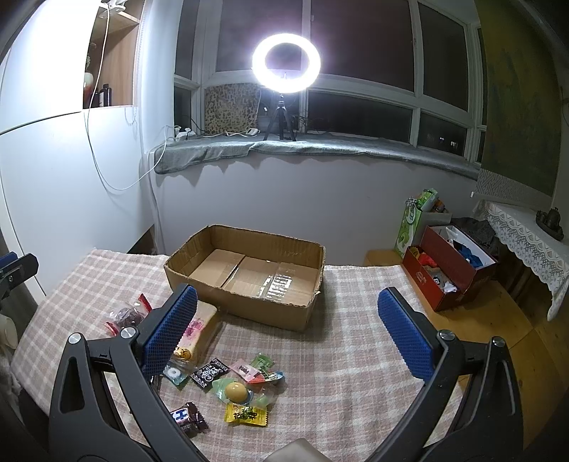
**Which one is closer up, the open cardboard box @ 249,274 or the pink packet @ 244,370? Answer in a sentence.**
In this photo, of the open cardboard box @ 249,274 and the pink packet @ 244,370, the one closer to the camera is the pink packet.

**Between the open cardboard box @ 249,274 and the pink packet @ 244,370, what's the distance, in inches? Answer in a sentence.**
The segment joining the open cardboard box @ 249,274 and the pink packet @ 244,370 has a length of 8.2 inches.

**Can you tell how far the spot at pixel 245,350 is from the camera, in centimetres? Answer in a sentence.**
From the lens, the spot at pixel 245,350 is about 27.3 centimetres away.

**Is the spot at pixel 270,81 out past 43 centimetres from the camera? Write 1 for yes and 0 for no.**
1

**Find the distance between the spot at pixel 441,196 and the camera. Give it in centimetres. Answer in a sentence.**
In this image, the depth of the spot at pixel 441,196 is roughly 82.7 centimetres.

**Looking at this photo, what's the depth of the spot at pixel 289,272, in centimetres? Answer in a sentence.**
In this image, the depth of the spot at pixel 289,272 is roughly 42.3 centimetres.

